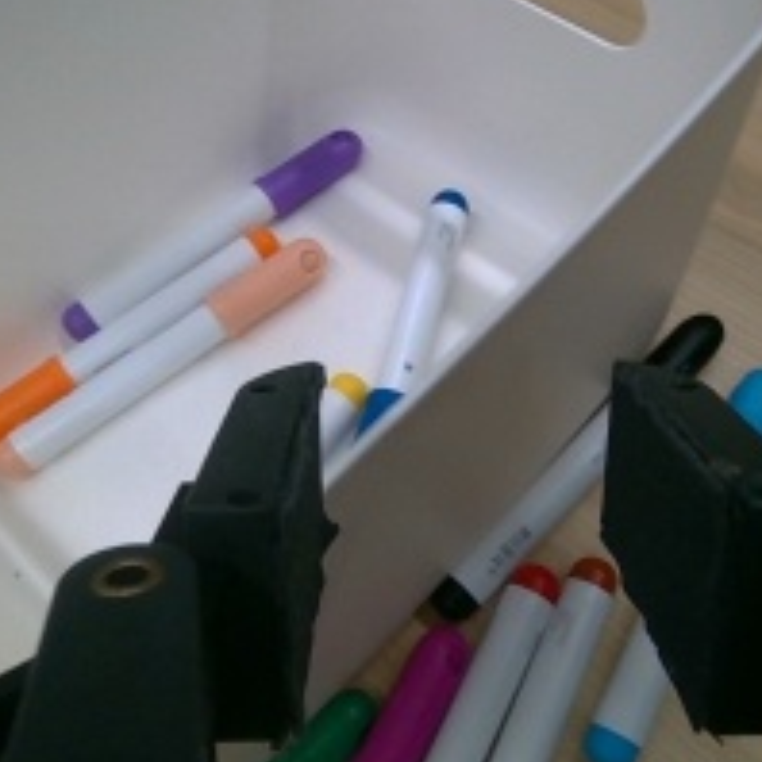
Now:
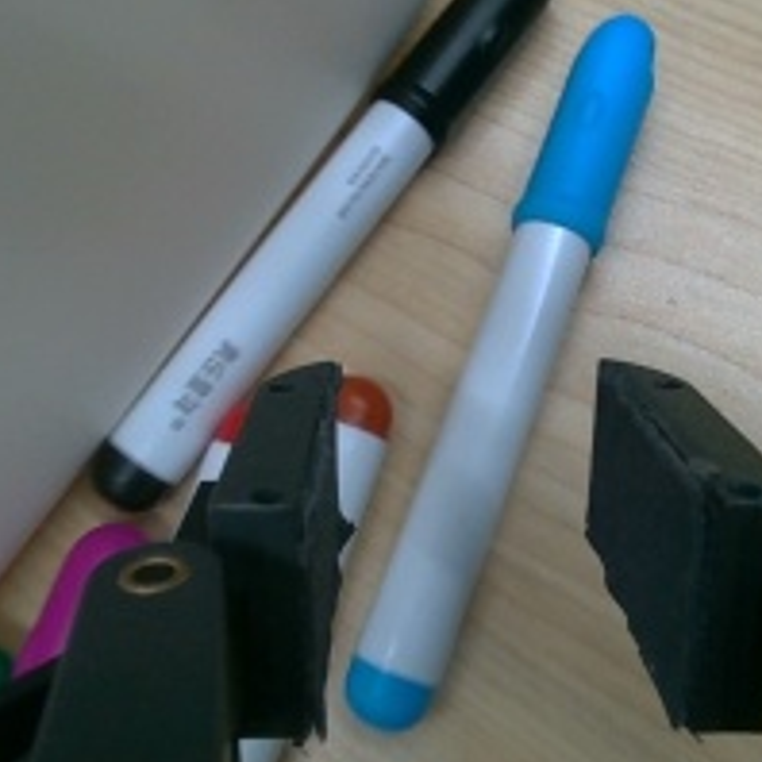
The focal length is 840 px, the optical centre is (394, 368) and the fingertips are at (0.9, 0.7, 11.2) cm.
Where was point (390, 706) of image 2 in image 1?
[614, 757]
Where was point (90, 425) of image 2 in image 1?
[445, 566]
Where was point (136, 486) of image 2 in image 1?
[458, 604]
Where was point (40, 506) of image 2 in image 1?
[399, 617]
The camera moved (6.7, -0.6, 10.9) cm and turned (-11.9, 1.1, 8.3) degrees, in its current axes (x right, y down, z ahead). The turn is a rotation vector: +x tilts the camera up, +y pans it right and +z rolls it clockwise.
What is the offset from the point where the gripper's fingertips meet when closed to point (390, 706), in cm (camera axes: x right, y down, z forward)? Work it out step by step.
Match in image 1: (614, 757)
Lens distortion: small
Without the rotation = (614, 757) rotated by (11.9, -1.1, -8.3) degrees = (621, 529)
Shift in x = 621 - 390 = 231 px
Pixels from centre = 621 - 394 = 227 px
Depth = (focal length * move right - pixels from centre * move ahead) / shift = (840 * 6.7 - 227 * 10.9) / 231 = (5628 - 2474.3) / 231 = 3153.7 / 231 = 13.7 cm
Right of the camera = (x - centre x) * depth / focal length = (390 - 394) * 13.7 / 840 = -0.1 cm
Down from the camera = (y - centre y) * depth / focal length = (706 - 368) * 13.7 / 840 = 5.5 cm
From the fingertips = (right, down, depth) - fingertips = (-0.1, 5.5, 13.7) - (0.9, 0.7, 11.2) = (-1.0, 4.8, 2.5) cm
Between the fingers? no
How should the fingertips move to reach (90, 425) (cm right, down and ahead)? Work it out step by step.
Match in image 1: (445, 566)
Lens distortion: small
Without the rotation = (445, 566) rotated by (11.9, -1.1, -8.3) degrees = (443, 381)
Shift in x = 443 - 90 = 353 px
Pixels from centre = 443 - 394 = 49 px
Depth = (focal length * move right - pixels from centre * move ahead) / shift = (840 * 6.7 - 49 * 10.9) / 353 = (5628 - 534.1) / 353 = 5093.9 / 353 = 14.4 cm
Right of the camera = (x - centre x) * depth / focal length = (90 - 394) * 14.4 / 840 = -5.2 cm
Down from the camera = (y - centre y) * depth / focal length = (425 - 368) * 14.4 / 840 = 1.0 cm
From the fingertips = (right, down, depth) - fingertips = (-5.2, 1.0, 14.4) - (0.9, 0.7, 11.2) = (-6.1, 0.3, 3.2) cm
Between the fingers? no
